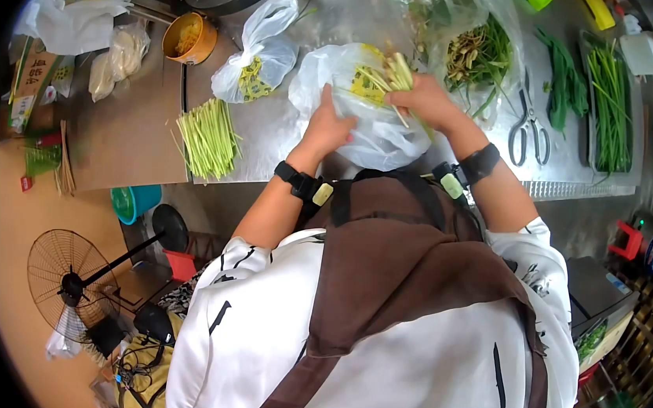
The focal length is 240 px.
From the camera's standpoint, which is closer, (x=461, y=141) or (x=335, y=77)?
(x=461, y=141)

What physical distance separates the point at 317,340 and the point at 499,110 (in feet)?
1.648

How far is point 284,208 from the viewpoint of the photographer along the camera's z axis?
0.338m

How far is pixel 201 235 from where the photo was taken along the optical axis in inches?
62.87

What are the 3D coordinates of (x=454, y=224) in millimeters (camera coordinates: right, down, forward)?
(176, 30, 300)

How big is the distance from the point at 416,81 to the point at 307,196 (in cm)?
24.2

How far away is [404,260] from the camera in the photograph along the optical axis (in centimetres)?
18.3

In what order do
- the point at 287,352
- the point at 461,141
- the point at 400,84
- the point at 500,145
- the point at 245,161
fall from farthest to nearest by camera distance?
the point at 245,161 → the point at 500,145 → the point at 400,84 → the point at 461,141 → the point at 287,352

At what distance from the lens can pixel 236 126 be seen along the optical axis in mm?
488

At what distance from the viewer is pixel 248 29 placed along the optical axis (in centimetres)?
30.1

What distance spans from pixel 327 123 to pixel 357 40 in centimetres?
20.5

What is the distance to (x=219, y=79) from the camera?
383mm

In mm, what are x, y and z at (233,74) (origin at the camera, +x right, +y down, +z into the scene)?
(-178, -237, 379)

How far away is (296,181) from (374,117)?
0.190 meters

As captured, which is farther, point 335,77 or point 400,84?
point 335,77

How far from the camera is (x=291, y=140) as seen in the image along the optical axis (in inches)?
18.64

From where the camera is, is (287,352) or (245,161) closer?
(287,352)

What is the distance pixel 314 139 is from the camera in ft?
1.146

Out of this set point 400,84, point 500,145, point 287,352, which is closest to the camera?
point 287,352

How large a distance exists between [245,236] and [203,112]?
32.1 cm

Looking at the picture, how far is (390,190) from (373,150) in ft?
0.320

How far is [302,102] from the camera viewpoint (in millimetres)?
398

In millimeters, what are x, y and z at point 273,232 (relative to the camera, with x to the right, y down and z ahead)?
(-73, 39, 331)
